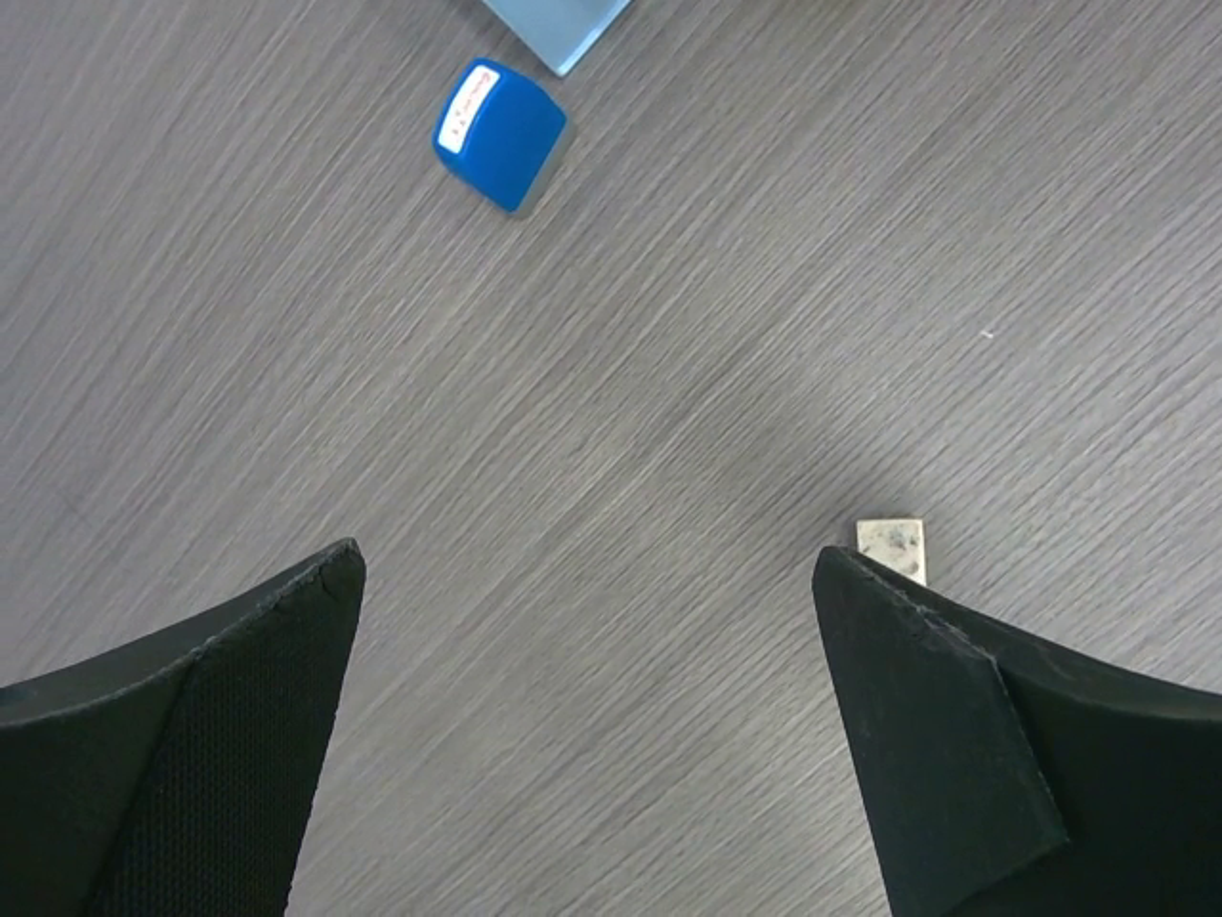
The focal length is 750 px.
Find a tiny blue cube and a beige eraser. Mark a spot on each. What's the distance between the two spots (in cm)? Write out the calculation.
Tiny blue cube: at (499, 134), depth ~ 26.1 cm
Beige eraser: at (892, 543), depth ~ 24.0 cm
Gap across the image ~ 19.1 cm
Depth gap = 26.1 - 24.0 = 2.1 cm
Straight-line distance = sqrt(gap across the image**2 + depth gap**2) = sqrt(19.1**2 + 2.1**2) = 19.2 cm
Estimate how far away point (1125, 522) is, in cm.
22.8
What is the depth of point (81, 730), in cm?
6.7
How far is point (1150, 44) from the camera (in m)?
0.229
